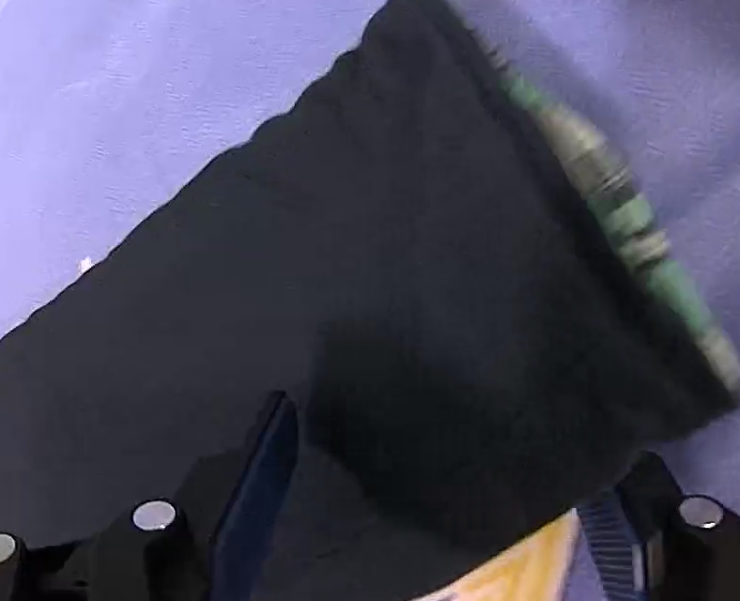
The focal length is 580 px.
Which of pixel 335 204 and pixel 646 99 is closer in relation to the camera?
pixel 646 99

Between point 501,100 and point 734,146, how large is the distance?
5.8 centimetres

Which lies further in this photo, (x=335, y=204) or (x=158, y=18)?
(x=158, y=18)

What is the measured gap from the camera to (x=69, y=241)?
22.3 centimetres

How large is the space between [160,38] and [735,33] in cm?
21.6

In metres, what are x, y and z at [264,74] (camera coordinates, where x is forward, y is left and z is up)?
(0.189, 0.038, 0.077)

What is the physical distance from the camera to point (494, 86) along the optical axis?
133mm

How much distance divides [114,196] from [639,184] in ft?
0.62

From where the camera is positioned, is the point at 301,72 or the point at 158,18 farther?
the point at 158,18

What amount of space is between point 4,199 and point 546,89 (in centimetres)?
26.7

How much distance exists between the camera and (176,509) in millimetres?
79

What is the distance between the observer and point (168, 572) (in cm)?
7.1

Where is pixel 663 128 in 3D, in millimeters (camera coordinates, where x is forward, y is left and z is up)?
(121, -69, 40)

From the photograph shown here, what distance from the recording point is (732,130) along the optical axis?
0.369 feet

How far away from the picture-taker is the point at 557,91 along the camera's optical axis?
13.9cm

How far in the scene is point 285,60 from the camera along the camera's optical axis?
0.609ft

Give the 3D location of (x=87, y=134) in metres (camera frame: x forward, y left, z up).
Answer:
(0.230, 0.128, 0.071)

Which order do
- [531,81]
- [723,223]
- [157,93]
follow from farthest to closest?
[157,93], [531,81], [723,223]

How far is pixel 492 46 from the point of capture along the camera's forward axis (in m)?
0.15

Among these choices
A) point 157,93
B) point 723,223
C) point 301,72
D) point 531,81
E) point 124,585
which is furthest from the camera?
point 157,93

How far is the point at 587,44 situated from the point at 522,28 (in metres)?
0.02

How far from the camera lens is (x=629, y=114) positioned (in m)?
0.13

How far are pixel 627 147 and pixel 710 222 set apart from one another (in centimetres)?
2.7
